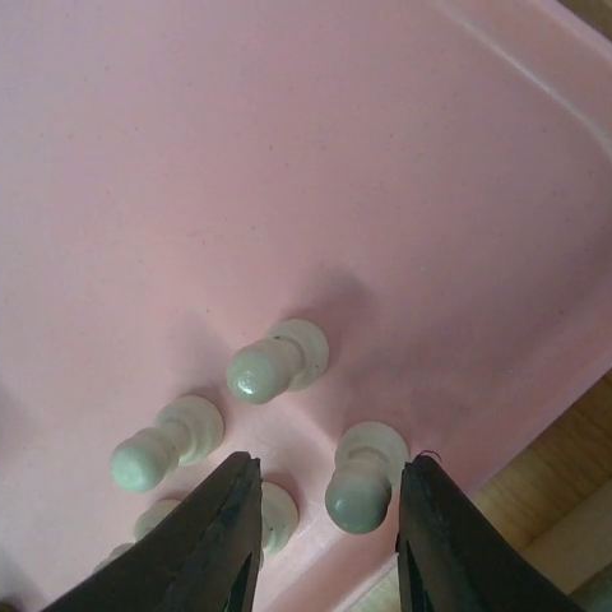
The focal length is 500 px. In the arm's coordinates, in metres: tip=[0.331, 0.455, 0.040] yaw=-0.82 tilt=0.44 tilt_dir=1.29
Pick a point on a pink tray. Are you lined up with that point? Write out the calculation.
Pink tray: pixel (451, 181)
Going straight down, the gripper lands at: (335, 482)
Offset right in the image ~ 0.021 m
Offset up in the image ~ 0.059 m
Image right, in the arm's axes = (cos(yaw), sin(yaw)) = (cos(-0.82), sin(-0.82)) = (0.682, -0.731)
Image up, in the arm's axes = (-sin(yaw), cos(yaw)) = (0.731, 0.682)
Move = offset right * image right + offset up * image up = 0.021 * (0.682, -0.731) + 0.059 * (0.731, 0.682) = (0.057, 0.025) m
Goal = tip + move = (0.331, 0.455) + (0.057, 0.025) = (0.388, 0.480) m
Length of the move = sqrt(0.057**2 + 0.025**2) = 0.062 m
Lined up (within 0.02 m)? 0.062 >= 0.02, so no
